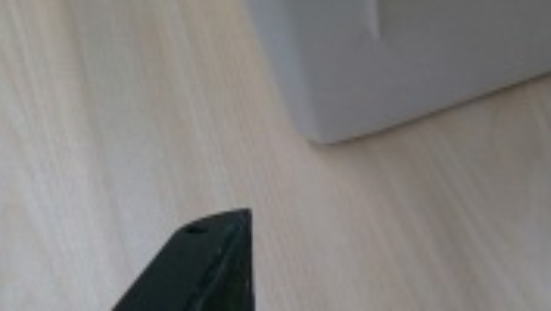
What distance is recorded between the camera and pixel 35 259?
24.5 centimetres

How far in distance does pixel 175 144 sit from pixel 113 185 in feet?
0.086

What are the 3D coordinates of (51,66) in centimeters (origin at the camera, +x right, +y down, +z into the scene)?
(-8.5, -3.4, 27.9)

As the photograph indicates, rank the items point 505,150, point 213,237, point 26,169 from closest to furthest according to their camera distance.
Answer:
point 213,237, point 505,150, point 26,169

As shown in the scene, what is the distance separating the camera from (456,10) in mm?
186

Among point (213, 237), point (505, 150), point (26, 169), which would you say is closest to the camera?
point (213, 237)

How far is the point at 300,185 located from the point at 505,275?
7.7cm

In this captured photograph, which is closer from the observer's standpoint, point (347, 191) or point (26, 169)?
point (347, 191)

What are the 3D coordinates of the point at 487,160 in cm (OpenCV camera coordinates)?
(7.5, 0.2, 23.2)

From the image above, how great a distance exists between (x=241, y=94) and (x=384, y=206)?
7.0cm

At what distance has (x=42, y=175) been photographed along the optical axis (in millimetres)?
259

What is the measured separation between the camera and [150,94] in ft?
0.874

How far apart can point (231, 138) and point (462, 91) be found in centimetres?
8.5

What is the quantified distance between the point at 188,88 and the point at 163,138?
0.072 feet

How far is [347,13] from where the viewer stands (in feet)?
0.568

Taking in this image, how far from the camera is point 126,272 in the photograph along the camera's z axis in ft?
0.777

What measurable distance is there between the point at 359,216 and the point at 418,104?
0.043m

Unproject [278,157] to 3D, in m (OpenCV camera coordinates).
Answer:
(0.002, 0.001, 0.246)

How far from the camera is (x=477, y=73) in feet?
0.725

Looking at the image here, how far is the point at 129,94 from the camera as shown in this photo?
26.8 centimetres

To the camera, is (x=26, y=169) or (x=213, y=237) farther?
(x=26, y=169)

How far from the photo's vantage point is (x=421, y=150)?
23.8 cm
